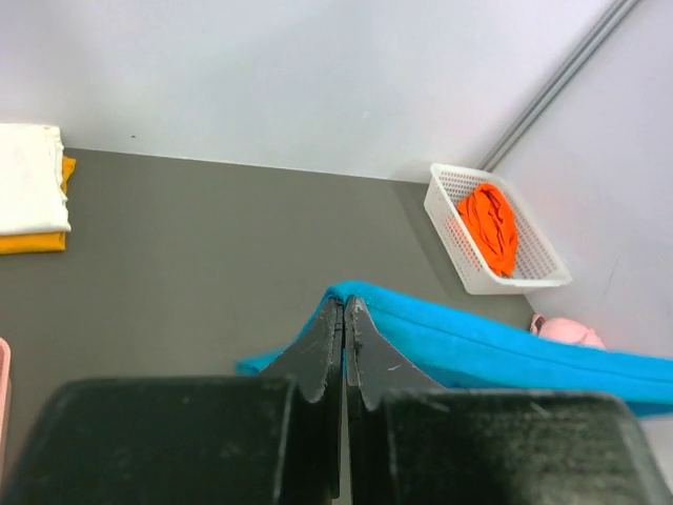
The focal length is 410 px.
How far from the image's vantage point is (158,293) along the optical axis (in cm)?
60.6

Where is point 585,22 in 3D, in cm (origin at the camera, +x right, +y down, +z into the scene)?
(50.2, -47.5, 83.7)

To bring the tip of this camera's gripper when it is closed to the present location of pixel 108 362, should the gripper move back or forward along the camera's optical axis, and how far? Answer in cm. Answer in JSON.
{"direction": "forward", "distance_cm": 37.1}

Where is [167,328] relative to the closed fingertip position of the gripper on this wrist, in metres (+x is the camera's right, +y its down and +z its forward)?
(-0.247, 0.088, 0.430)

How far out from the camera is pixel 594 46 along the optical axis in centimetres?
86.7

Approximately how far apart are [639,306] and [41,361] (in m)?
1.006

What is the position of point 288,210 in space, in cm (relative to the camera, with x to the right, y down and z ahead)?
(-10.7, -8.5, 82.8)

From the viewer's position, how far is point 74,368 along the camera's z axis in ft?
1.639

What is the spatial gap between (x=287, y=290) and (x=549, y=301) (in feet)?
2.123

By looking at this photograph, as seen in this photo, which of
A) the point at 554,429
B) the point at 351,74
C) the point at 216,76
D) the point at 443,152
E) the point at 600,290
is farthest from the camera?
the point at 443,152

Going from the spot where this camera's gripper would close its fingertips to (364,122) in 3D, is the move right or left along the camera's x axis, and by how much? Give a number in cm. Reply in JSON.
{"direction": "right", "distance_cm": 4.7}

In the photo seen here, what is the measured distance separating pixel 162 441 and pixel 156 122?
79.6 cm

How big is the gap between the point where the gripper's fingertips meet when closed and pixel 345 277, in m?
0.630

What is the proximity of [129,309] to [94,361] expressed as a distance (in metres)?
0.084

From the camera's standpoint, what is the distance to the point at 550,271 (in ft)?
3.107

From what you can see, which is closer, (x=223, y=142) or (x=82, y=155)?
(x=82, y=155)

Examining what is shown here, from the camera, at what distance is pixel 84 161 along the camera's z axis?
2.293 feet

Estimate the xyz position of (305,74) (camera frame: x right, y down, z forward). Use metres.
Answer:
(-0.066, -0.323, 0.738)

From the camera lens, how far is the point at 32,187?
1.854 feet

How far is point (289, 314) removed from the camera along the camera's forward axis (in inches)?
26.64

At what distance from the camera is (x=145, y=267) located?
623mm

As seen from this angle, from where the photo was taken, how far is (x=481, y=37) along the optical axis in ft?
2.594

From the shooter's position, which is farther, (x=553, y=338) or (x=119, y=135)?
(x=553, y=338)

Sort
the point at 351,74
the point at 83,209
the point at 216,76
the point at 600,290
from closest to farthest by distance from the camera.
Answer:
1. the point at 83,209
2. the point at 216,76
3. the point at 351,74
4. the point at 600,290

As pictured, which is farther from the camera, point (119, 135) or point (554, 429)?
point (119, 135)

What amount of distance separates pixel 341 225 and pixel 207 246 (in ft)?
0.943

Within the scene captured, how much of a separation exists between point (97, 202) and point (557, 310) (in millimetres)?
971
